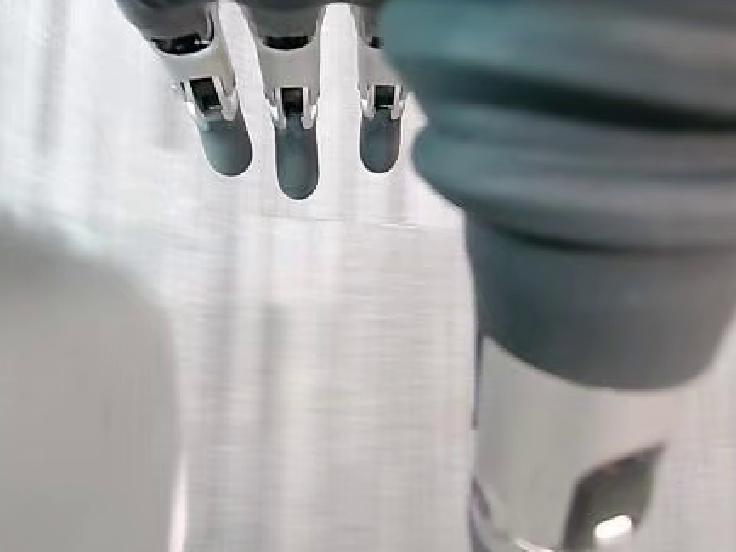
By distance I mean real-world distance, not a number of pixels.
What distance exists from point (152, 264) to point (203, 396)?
153 millimetres

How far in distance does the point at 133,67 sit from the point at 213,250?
0.219 metres

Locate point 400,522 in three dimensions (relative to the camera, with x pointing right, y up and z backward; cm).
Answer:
(3.7, -30.1, -64.8)

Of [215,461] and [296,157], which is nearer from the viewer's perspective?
[296,157]

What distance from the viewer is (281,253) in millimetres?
601

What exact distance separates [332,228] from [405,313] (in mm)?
148

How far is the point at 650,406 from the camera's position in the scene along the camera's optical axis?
6.5 cm

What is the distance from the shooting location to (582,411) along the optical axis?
64 millimetres

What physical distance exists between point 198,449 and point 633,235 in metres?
0.560

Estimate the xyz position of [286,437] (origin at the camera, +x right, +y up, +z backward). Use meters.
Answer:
(-0.095, -0.183, -0.588)

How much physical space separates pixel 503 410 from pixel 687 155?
38 mm

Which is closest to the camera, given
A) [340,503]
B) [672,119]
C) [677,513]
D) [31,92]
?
[672,119]

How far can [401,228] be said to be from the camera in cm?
68.5

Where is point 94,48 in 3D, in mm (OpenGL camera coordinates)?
(-294, 245, -521)

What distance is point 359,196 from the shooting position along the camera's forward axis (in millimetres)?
657

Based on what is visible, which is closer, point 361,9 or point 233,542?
point 361,9

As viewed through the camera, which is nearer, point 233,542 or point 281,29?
point 281,29

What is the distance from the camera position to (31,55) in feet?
1.618

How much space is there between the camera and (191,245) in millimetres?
552

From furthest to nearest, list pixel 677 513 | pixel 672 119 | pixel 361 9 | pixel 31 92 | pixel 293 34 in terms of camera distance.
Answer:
1. pixel 677 513
2. pixel 31 92
3. pixel 293 34
4. pixel 361 9
5. pixel 672 119

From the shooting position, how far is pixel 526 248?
63 millimetres

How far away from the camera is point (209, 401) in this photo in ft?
1.805

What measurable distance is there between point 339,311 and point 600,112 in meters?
0.585
